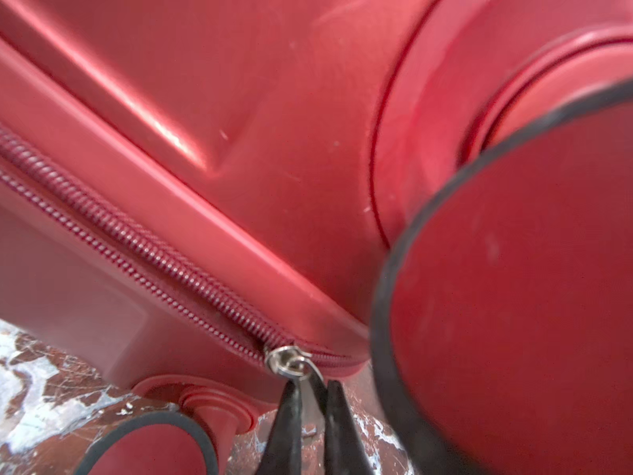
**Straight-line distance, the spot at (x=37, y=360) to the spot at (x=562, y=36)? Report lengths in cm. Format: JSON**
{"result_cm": 22.8}

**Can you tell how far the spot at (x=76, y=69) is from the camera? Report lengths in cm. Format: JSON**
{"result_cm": 5.2}

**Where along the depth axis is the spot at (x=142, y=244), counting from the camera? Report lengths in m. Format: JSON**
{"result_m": 0.067}

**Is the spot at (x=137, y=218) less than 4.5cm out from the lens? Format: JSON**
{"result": false}

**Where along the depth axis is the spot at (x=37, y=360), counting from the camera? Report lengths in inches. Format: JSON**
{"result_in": 5.3}

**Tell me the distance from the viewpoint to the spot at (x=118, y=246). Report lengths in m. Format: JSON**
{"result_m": 0.071}

